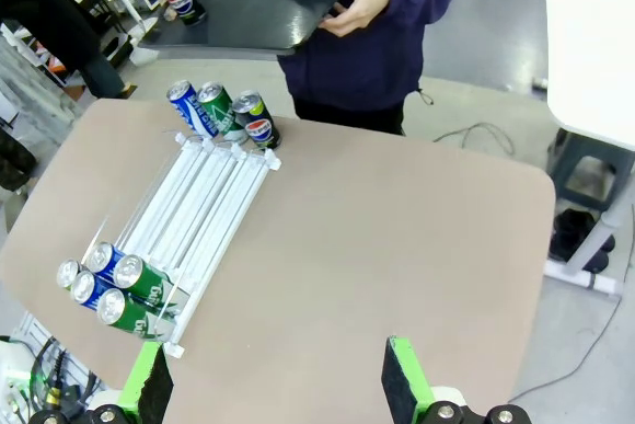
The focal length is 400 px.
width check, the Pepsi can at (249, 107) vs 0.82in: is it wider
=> Yep
